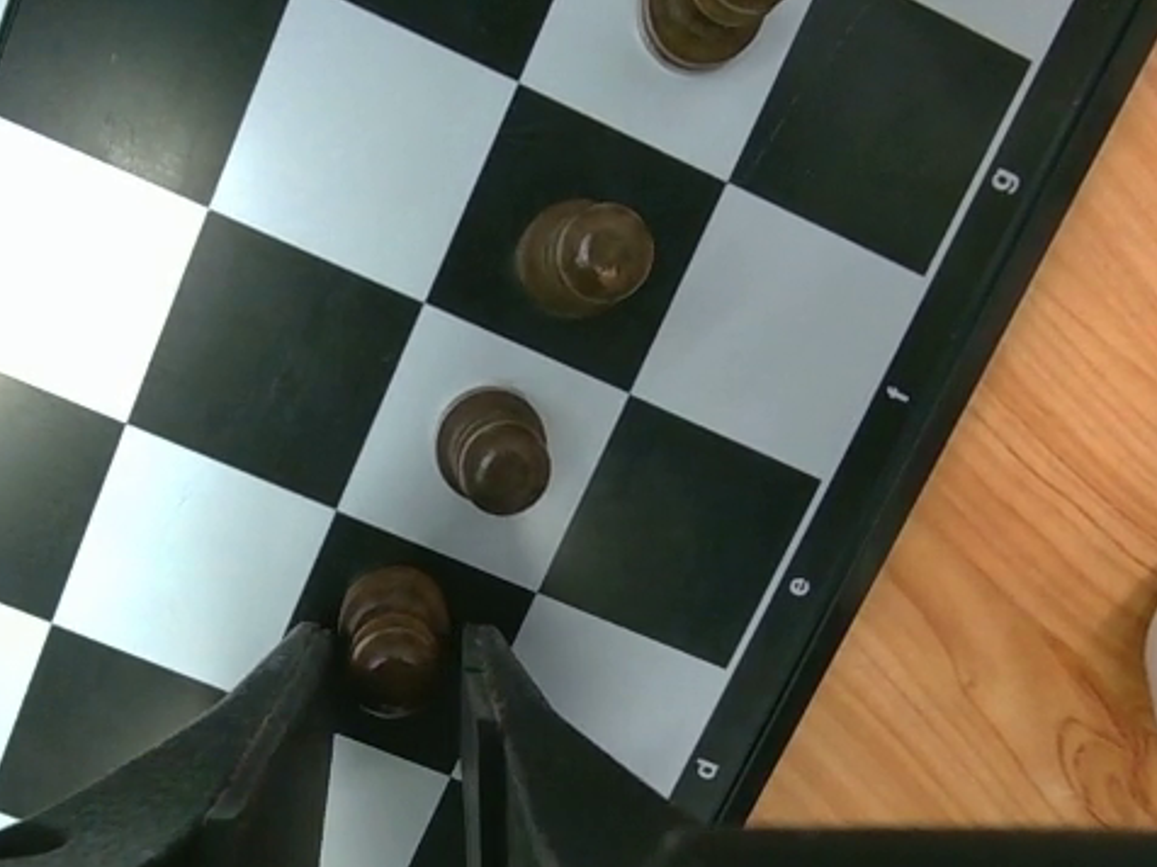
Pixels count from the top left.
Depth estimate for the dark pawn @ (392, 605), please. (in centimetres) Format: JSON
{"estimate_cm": 14.3}
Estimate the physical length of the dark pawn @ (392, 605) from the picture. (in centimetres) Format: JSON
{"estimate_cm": 2.0}
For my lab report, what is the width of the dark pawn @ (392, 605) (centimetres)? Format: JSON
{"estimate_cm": 1.4}
